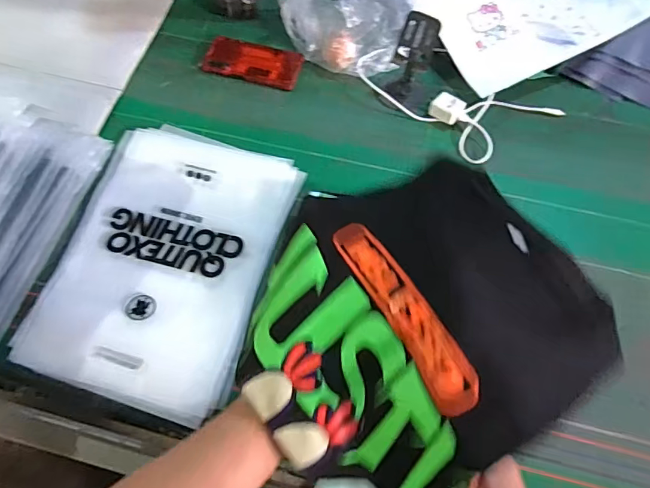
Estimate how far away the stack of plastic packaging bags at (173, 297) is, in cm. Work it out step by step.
Edges: (201, 137), (108, 398)
Real size ≈ 38.3 cm
Apparent size = √((201 - 108)² + (398 - 137)²) = 277 px
Focal length ≈ 460 px
Depth = focal length · real size / apparent size = 460 · 38.3 / 277 = 63.6 cm
